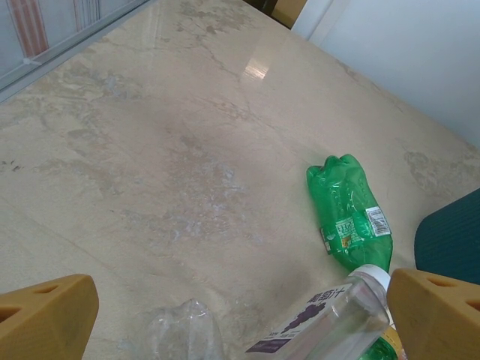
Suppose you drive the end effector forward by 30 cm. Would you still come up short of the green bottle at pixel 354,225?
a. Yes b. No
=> b. No
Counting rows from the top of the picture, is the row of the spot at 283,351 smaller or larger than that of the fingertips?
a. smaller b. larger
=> b. larger
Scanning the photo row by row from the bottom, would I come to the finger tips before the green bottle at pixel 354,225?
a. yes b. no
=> a. yes
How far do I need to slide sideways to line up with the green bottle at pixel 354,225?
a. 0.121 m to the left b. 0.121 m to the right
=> b. 0.121 m to the right
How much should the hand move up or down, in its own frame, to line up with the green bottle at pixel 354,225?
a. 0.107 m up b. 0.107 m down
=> b. 0.107 m down
